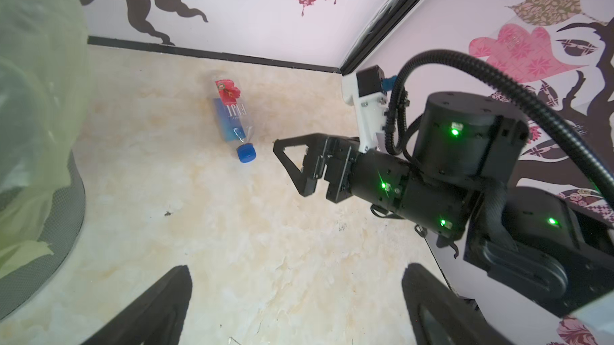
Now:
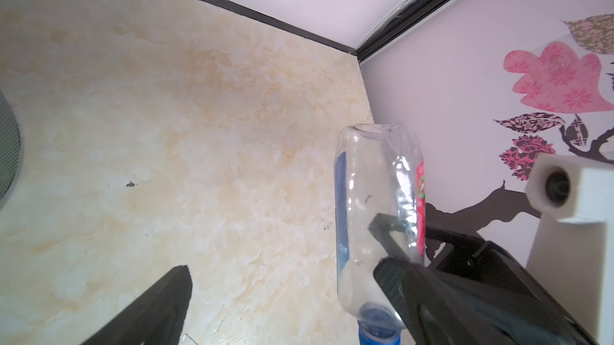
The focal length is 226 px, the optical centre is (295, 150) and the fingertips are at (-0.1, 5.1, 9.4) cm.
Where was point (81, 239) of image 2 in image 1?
[136, 263]
